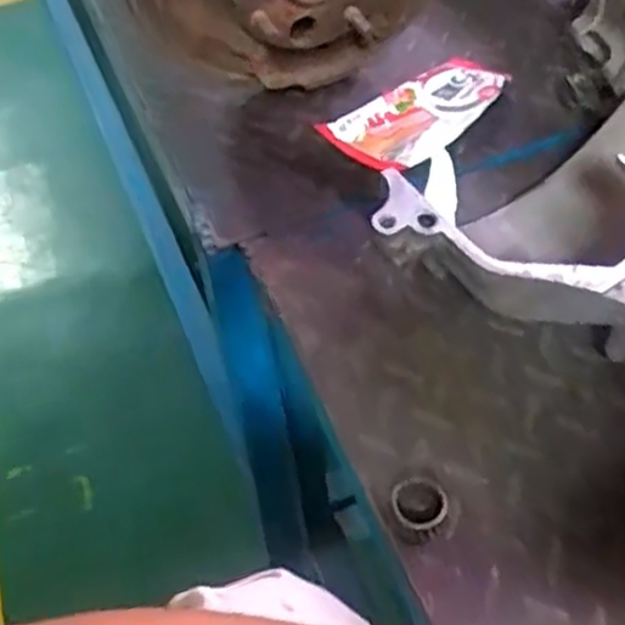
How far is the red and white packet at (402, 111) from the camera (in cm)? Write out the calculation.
Edges: (345, 156), (507, 76)
Physical span ≈ 15.2 cm
Span in pixels = √((507 - 345)² + (156 - 76)²) = 181 px
Focal length ≈ 840 px
Depth = focal length × physical span / span in pixels = 840 × 15.2 / 181 = 70.5 cm
